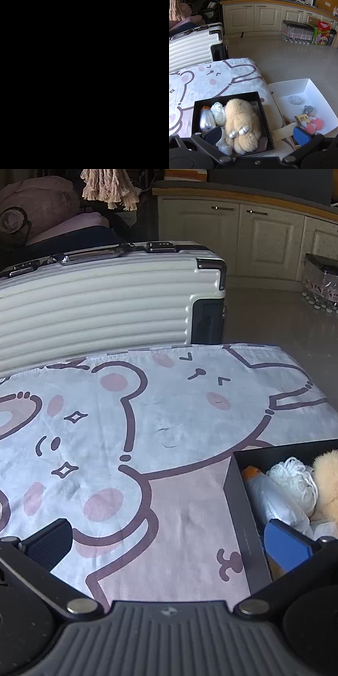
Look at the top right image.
the fluffy beige plush toy at x=241, y=117 breadth:
4 inches.
the fluffy beige plush toy at x=241, y=117 to the white tray at x=305, y=86 straight line:
19 inches.
